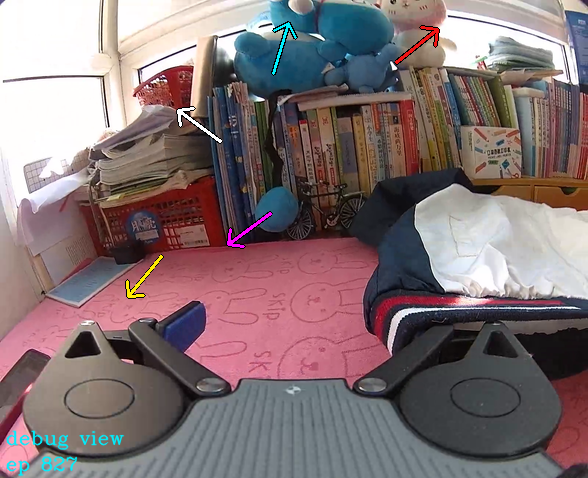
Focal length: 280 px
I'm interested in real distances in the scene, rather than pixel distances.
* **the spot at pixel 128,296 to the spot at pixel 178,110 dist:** 34.4 cm
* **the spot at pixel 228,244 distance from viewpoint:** 50.5 cm
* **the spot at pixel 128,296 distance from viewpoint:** 37.0 cm
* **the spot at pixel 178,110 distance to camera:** 44.6 cm
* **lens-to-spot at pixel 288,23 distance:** 39.6 cm
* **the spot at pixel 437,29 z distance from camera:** 38.6 cm
